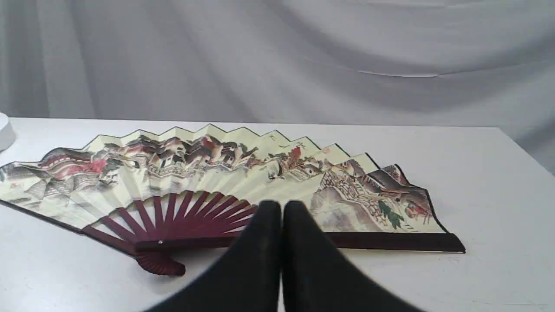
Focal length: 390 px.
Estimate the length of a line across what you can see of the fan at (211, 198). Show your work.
True size ≈ 46.2 cm
Edges: (26, 212), (411, 184)
Size in the image = √((411 − 26)² + (212 − 184)²) = 386 px
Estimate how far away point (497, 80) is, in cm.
156.6
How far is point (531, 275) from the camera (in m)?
0.38
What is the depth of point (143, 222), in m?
0.44
